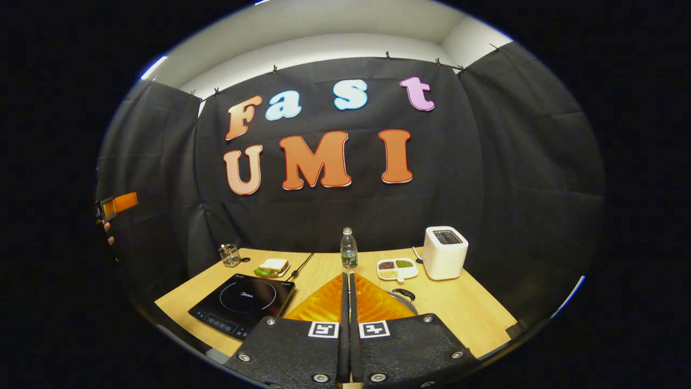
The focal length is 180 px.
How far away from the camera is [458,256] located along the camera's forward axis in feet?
1.418

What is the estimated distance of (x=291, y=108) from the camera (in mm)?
859

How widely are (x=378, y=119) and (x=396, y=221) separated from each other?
2.047 ft

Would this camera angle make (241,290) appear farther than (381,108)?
No

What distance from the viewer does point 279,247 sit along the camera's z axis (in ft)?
3.136

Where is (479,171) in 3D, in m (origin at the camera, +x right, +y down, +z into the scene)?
(0.790, -0.182, 0.797)

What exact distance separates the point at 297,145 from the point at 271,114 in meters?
0.311

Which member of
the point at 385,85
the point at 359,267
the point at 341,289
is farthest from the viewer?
the point at 385,85

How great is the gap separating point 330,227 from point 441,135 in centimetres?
85.6

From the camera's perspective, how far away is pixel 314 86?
82.5 centimetres

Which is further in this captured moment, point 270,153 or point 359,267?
point 270,153

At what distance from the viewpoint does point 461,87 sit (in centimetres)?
72.6

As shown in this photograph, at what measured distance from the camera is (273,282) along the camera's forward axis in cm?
47.0

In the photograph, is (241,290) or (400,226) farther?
(400,226)

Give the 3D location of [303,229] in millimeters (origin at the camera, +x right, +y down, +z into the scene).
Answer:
(-238, 197, 924)

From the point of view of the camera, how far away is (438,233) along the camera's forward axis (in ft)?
1.842

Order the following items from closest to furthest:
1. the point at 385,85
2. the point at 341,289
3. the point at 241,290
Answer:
the point at 341,289, the point at 241,290, the point at 385,85

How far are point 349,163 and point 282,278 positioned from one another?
26.76 inches

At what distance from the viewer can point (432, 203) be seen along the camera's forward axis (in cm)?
84.8

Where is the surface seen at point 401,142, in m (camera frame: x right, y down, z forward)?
(0.288, -0.334, 0.834)

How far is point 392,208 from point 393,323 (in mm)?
828

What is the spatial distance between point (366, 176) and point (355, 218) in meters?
0.244

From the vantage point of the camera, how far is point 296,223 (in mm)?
926
